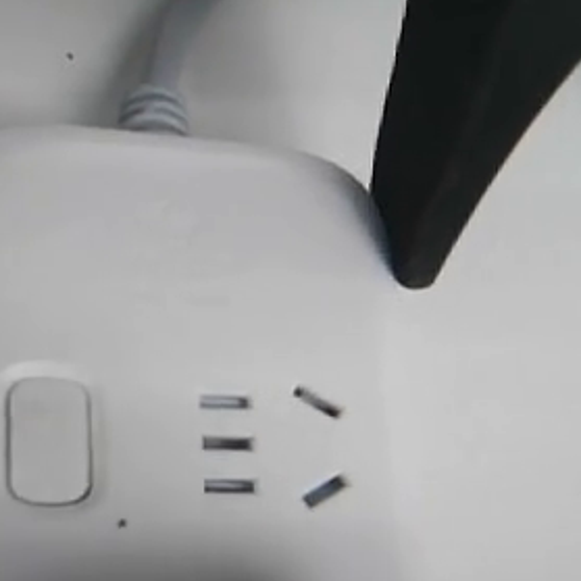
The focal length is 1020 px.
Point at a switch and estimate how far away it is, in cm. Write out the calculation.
Position in the image: (51, 473)
Endpoints: (49, 377), (49, 504)
Apparent size = 504 - 377 = 127 px
Physical size: about 1.8 cm
Depth = focal length * physical size / apparent size = 1020 * 1.8 / 127 = 14.5 cm
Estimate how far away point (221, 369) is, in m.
0.152
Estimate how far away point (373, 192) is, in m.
0.169
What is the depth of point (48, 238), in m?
0.151
